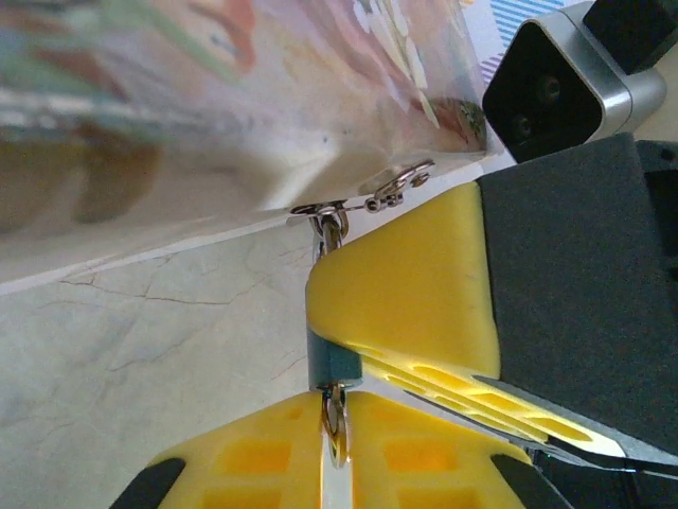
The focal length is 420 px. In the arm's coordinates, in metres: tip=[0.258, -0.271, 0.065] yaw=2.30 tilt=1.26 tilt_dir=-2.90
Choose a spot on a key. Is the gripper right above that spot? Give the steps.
Key: pixel (336, 422)
Where the gripper would land: (336, 413)
Error right in the image ≈ -0.001 m
Error up in the image ≈ -0.003 m
Image right, in the arm's axes = (cos(yaw), sin(yaw)) = (cos(2.30), sin(2.30)) = (-0.666, 0.746)
Image up, in the arm's axes = (-sin(yaw), cos(yaw)) = (-0.746, -0.666)
Move = error right * image right + error up * image up = -0.001 * (-0.666, 0.746) + (-0.003) * (-0.746, -0.666) = (0.003, 0.001) m
Target = tip + move = (0.258, -0.271) + (0.003, 0.001) = (0.261, -0.270) m
Distance to move = sqrt(0.003^2 + 0.001^2) = 0.003 m
Lined up (within 0.02 m)? 0.003 < 0.02, so yes
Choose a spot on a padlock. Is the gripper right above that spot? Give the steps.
Padlock: pixel (329, 361)
Where the gripper would land: (336, 413)
Error right in the image ≈ -0.008 m
Error up in the image ≈ 0.009 m
Image right, in the arm's axes = (cos(yaw), sin(yaw)) = (cos(2.30), sin(2.30)) = (-0.666, 0.746)
Image up, in the arm's axes = (-sin(yaw), cos(yaw)) = (-0.746, -0.666)
Move = error right * image right + error up * image up = -0.008 * (-0.666, 0.746) + 0.009 * (-0.746, -0.666) = (-0.001, -0.012) m
Target = tip + move = (0.258, -0.271) + (-0.001, -0.012) = (0.257, -0.283) m
Distance to move = sqrt((-0.001)^2 + (-0.012)^2) = 0.012 m
Lined up (within 0.02 m)? 0.012 < 0.02, so yes
